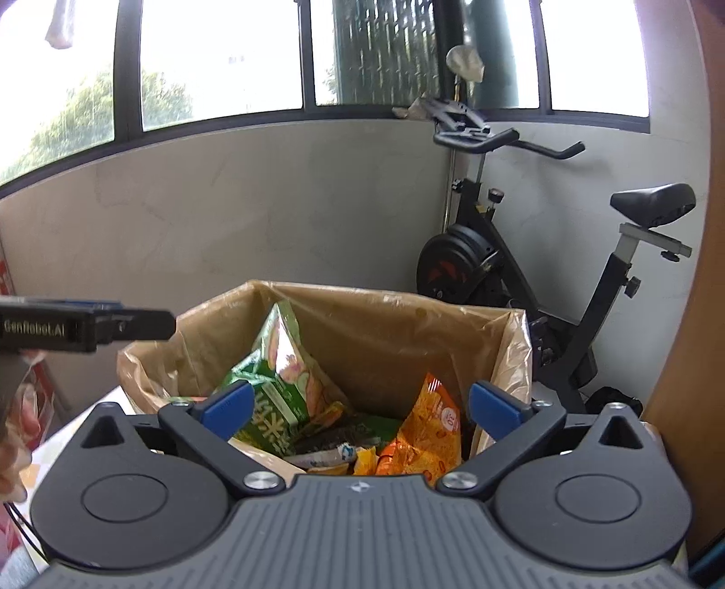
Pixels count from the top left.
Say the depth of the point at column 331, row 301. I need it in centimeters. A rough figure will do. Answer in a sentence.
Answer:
The point at column 331, row 301 has a depth from the camera of 34 centimeters.
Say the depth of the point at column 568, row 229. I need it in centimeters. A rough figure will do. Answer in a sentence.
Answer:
The point at column 568, row 229 has a depth from the camera of 102 centimeters.
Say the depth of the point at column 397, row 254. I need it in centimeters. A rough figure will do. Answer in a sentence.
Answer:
The point at column 397, row 254 has a depth from the camera of 149 centimeters.
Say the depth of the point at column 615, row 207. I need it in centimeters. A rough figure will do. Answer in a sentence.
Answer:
The point at column 615, row 207 has a depth from the camera of 62 centimeters.
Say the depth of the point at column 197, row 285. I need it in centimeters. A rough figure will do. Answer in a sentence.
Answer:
The point at column 197, row 285 has a depth from the camera of 116 centimeters.
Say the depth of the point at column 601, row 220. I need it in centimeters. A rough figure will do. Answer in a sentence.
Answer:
The point at column 601, row 220 has a depth from the camera of 88 centimeters.
